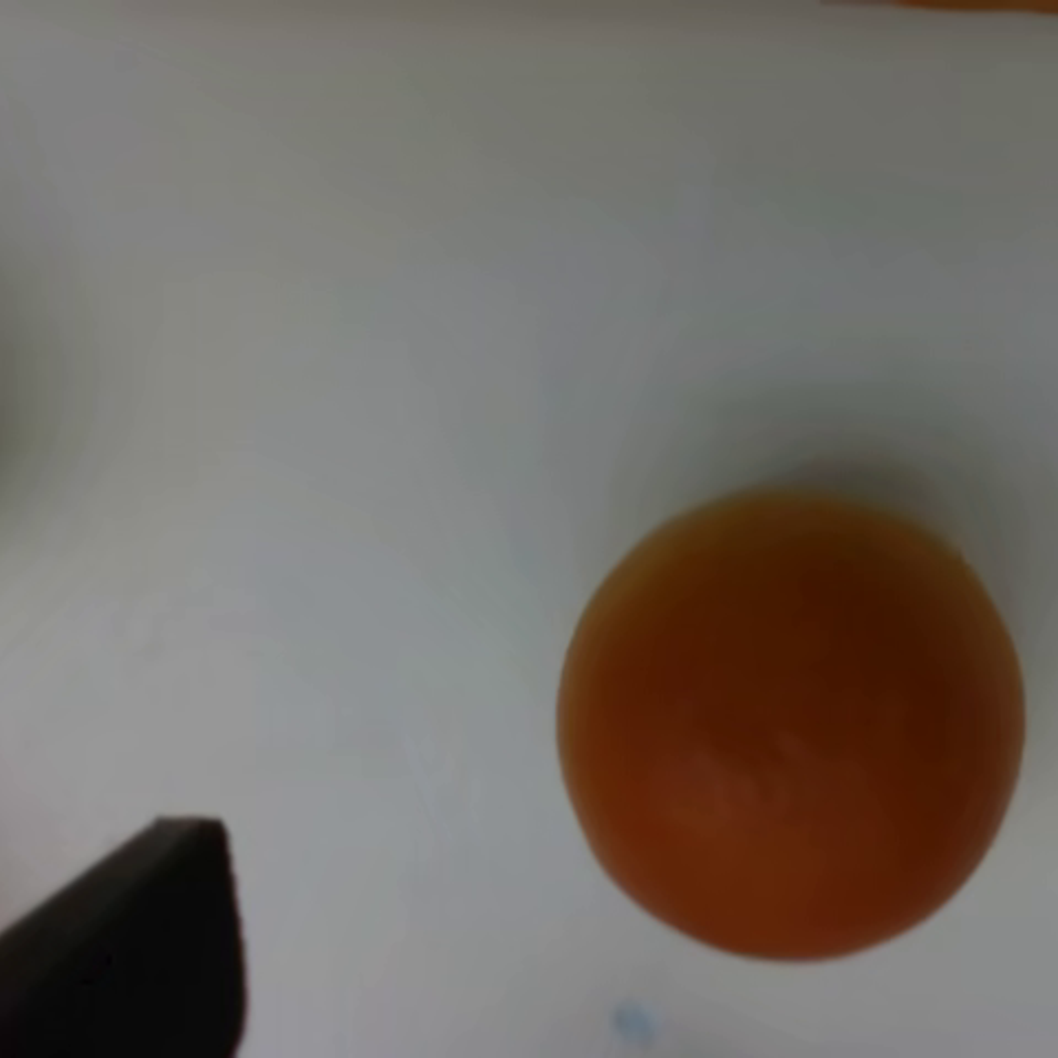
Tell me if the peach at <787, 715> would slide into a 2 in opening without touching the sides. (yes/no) no
